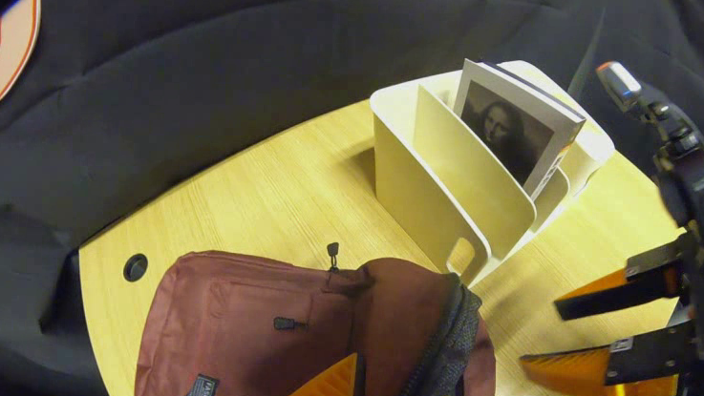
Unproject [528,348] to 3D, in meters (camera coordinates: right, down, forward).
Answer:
(0.235, 0.218, 0.306)

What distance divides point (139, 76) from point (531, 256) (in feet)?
1.96

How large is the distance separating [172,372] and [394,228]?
36.2 centimetres

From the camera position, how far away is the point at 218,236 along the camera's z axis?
0.44 metres

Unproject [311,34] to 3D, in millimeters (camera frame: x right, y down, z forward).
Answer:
(-57, -261, 368)

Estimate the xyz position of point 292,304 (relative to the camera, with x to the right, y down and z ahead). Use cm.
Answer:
(-6.7, 13.2, 31.3)

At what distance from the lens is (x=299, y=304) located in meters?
0.31

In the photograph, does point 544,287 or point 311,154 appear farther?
point 311,154

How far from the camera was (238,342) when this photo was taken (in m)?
0.28

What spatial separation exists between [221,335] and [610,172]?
807mm

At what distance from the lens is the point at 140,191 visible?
1.383 ft

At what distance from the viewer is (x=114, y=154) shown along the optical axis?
33.4 centimetres

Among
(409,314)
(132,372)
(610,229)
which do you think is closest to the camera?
(409,314)

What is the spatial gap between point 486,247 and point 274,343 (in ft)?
0.79

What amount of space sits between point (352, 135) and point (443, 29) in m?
0.30

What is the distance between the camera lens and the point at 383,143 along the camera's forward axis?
350mm

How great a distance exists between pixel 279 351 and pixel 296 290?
0.267 feet

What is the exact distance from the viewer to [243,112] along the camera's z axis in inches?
17.03

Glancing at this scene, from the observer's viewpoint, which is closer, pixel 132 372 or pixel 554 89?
pixel 132 372

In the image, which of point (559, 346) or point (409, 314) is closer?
point (409, 314)

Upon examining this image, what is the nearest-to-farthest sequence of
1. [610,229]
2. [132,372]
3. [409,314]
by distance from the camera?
[409,314] → [132,372] → [610,229]

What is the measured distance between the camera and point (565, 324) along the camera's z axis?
0.32 meters

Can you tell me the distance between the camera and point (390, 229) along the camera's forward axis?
1.428 feet
